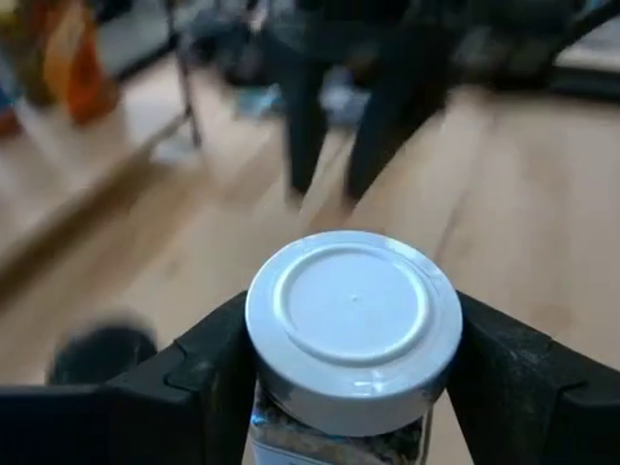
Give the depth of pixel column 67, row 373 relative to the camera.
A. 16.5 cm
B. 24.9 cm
A
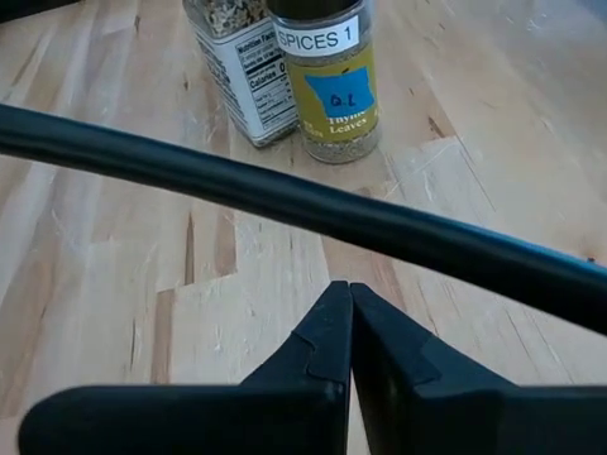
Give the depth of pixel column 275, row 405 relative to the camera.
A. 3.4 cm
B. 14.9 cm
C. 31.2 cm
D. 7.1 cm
A
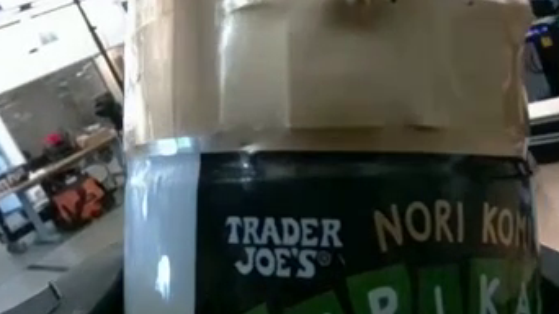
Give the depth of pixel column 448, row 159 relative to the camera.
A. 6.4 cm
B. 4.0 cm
A
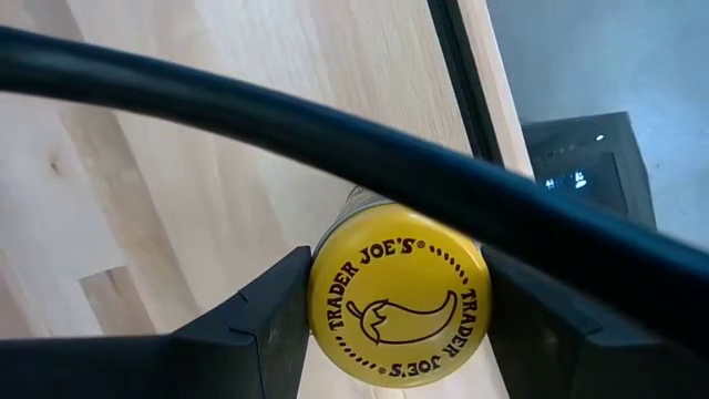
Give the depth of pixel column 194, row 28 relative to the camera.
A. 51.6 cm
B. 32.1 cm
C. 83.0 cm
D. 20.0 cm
D
